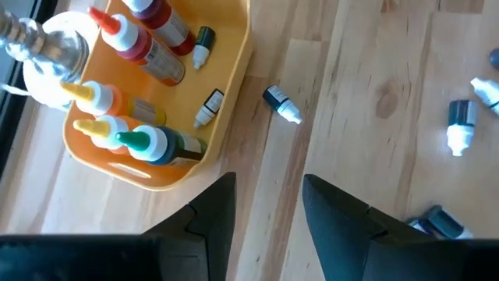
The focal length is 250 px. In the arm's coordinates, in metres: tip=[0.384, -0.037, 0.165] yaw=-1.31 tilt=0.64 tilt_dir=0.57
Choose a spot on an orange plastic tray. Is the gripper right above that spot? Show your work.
Orange plastic tray: at (219, 14)
Where the gripper would land: (296, 198)
Error right in the image ~ -0.074 m
Error up in the image ~ 0.203 m
Image right, in the arm's axes = (cos(yaw), sin(yaw)) = (cos(-1.31), sin(-1.31)) = (0.258, -0.966)
Image up, in the arm's axes = (-sin(yaw), cos(yaw)) = (0.966, 0.258)
Move = error right * image right + error up * image up = -0.074 * (0.258, -0.966) + 0.203 * (0.966, 0.258) = (0.177, 0.124) m
Target = tip + move = (0.384, -0.037) + (0.177, 0.124) = (0.561, 0.087) m
Length of the move = sqrt(0.177**2 + 0.124**2) = 0.216 m
Lined up (within 0.02 m)? 0.216 >= 0.02, so no
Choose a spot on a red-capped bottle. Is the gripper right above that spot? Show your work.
Red-capped bottle: at (125, 36)
Where the gripper would land: (296, 198)
Error right in the image ~ -0.136 m
Error up in the image ~ 0.138 m
Image right, in the arm's axes = (cos(yaw), sin(yaw)) = (cos(-1.31), sin(-1.31)) = (0.258, -0.966)
Image up, in the arm's axes = (-sin(yaw), cos(yaw)) = (0.966, 0.258)
Move = error right * image right + error up * image up = -0.136 * (0.258, -0.966) + 0.138 * (0.966, 0.258) = (0.098, 0.167) m
Target = tip + move = (0.384, -0.037) + (0.098, 0.167) = (0.482, 0.130) m
Length of the move = sqrt(0.098**2 + 0.167**2) = 0.194 m
Lined up (within 0.02 m)? 0.194 >= 0.02, so no
